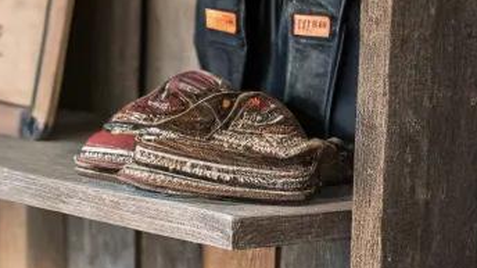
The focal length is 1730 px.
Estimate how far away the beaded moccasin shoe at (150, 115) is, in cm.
152.9
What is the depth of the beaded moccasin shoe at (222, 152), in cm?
144.0
